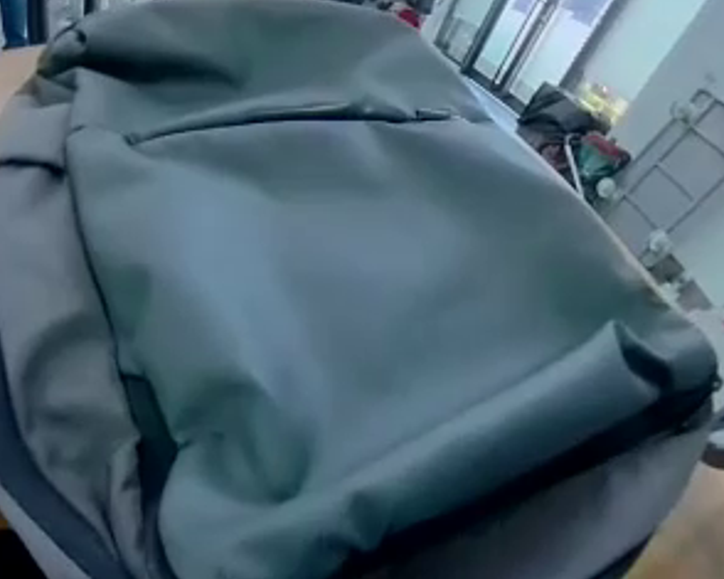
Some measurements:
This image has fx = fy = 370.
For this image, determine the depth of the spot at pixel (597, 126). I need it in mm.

Around 2557 millimetres

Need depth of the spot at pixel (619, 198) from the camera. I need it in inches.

Around 91.3 inches

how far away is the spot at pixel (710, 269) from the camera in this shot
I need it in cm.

Around 176.8 centimetres

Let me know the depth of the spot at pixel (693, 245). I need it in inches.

Around 73.5 inches

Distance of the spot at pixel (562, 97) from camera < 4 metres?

Yes

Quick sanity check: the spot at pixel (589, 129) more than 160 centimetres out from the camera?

Yes

